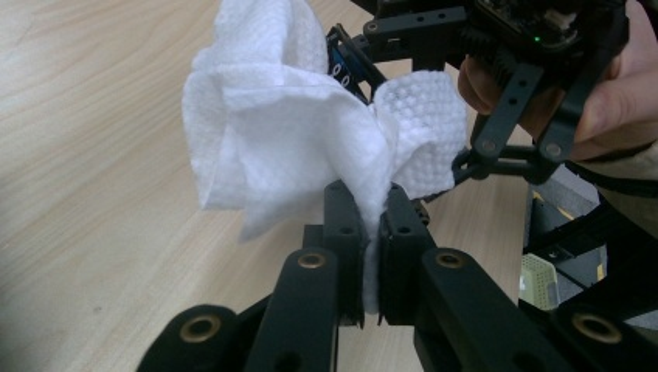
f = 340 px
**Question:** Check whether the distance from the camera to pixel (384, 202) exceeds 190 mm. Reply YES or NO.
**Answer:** NO

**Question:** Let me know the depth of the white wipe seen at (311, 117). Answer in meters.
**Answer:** Estimated at 0.095 m.

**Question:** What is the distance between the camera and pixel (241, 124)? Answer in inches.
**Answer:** Roughly 3.8 in from the viewpoint.

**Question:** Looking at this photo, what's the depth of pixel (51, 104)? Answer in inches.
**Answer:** Close to 8.4 in.

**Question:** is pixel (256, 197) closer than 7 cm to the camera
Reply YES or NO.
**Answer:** NO

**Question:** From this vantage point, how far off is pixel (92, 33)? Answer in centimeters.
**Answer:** About 25.7 cm.

